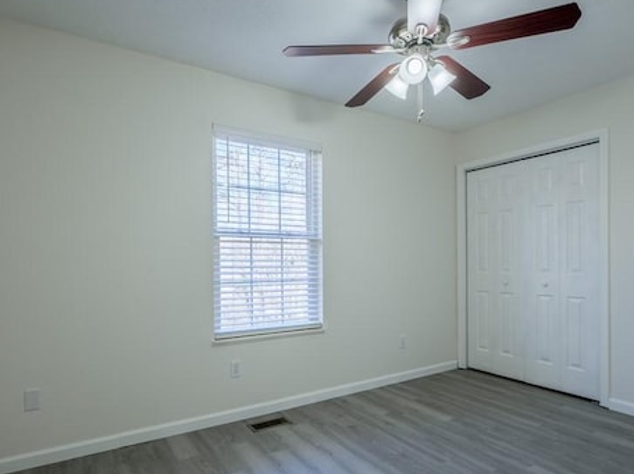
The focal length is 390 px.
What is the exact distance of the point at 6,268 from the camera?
2.20m

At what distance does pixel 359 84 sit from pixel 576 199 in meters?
2.09

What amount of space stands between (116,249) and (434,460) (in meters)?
2.36

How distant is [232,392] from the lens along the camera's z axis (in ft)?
9.27

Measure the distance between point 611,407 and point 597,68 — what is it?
2569 millimetres

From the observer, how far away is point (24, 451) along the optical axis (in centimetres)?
214

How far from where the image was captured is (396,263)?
3.79 m

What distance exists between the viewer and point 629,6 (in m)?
2.21

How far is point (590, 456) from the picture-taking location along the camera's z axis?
2.22m

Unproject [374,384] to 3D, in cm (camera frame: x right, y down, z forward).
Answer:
(54, 138, 352)

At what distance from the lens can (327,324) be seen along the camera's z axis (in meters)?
3.30

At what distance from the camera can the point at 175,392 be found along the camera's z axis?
8.60ft

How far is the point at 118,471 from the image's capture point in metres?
2.10

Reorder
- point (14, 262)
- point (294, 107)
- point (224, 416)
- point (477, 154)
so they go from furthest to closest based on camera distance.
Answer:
point (477, 154) → point (294, 107) → point (224, 416) → point (14, 262)

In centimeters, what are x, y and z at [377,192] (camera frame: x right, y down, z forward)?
(57, -40, 371)

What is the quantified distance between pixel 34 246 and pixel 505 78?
134 inches

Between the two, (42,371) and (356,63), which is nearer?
(42,371)

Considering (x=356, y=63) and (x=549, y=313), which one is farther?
(x=549, y=313)

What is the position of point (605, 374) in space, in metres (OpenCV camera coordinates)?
(2.30, 1.10, 3.00)

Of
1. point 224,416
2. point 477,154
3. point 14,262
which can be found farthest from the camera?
point 477,154

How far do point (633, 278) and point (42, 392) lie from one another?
411 centimetres

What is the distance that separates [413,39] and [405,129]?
6.56 feet

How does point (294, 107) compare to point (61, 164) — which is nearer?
point (61, 164)
